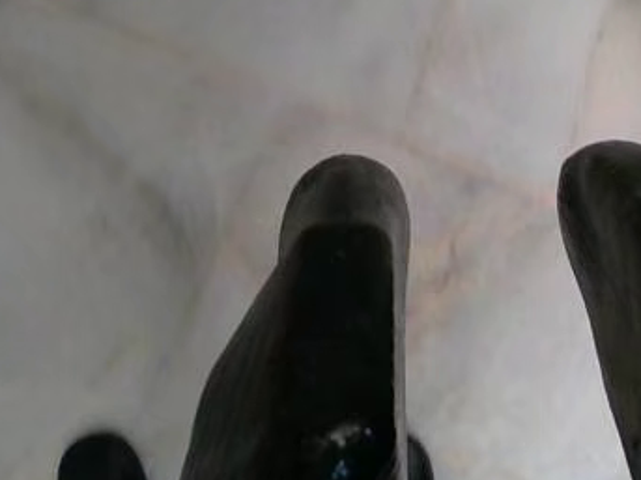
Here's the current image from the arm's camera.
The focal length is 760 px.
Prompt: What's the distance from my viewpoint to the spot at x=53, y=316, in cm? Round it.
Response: ~69 centimetres

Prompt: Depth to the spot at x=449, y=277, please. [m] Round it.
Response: ~0.65 metres

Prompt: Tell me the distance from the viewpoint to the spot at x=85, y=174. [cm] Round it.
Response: ~71 centimetres

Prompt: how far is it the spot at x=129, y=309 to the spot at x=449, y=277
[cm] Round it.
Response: ~28 centimetres

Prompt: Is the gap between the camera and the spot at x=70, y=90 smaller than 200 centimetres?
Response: yes

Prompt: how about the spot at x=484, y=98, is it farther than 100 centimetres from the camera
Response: no

